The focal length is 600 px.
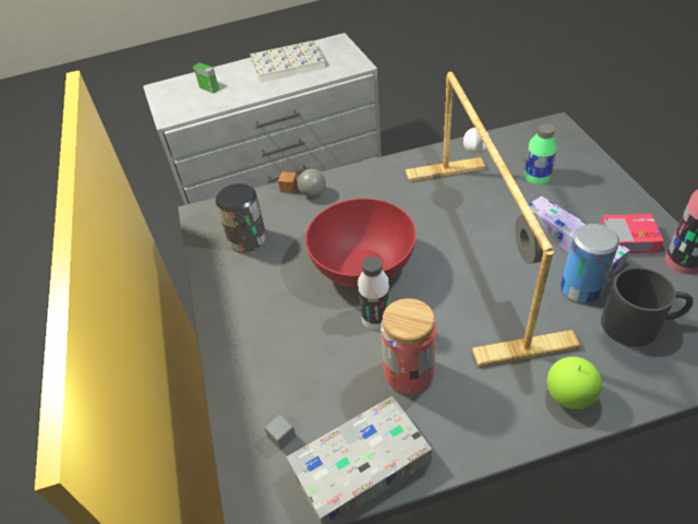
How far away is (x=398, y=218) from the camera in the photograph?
1.063 meters

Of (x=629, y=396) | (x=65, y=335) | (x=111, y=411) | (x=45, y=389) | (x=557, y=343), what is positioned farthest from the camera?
(x=557, y=343)

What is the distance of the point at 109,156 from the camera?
105.5 centimetres

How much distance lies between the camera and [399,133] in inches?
114.32

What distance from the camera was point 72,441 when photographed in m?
0.548

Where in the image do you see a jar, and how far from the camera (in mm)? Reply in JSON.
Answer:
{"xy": [408, 345], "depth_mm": 799}

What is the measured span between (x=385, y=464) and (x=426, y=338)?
0.171 metres

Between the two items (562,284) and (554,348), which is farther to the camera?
(562,284)

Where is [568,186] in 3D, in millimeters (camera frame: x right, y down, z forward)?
(432, -149, 1175)

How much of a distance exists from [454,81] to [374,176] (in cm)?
27.2

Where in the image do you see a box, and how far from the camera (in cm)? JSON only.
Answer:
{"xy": [359, 461], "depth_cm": 78.0}

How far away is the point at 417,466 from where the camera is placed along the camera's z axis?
0.795 meters

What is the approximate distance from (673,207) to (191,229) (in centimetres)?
203.8

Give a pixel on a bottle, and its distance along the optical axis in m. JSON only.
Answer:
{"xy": [373, 293], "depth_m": 0.905}

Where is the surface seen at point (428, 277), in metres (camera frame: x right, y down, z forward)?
(0.138, 0.028, 1.039)

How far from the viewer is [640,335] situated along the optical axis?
890mm

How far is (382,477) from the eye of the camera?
762 mm

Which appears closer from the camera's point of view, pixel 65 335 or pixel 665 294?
pixel 65 335

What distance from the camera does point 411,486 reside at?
0.791 metres

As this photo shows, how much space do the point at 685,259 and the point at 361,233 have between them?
21.44 inches
